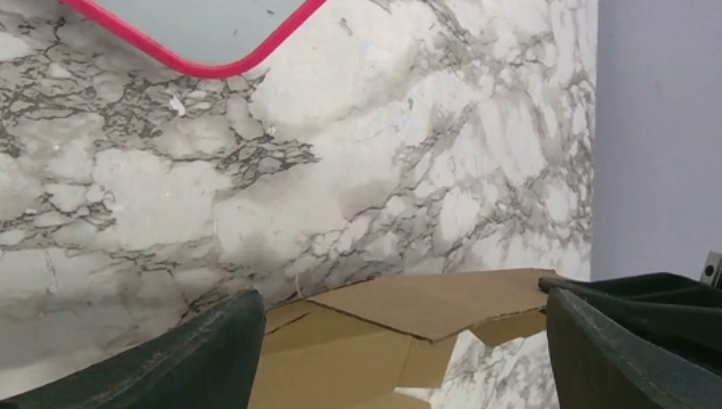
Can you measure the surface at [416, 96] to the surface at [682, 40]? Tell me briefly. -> Estimated: 19.9 inches.
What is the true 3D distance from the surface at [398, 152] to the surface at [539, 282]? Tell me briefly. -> ~6.3 inches
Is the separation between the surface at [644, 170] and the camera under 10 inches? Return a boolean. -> false
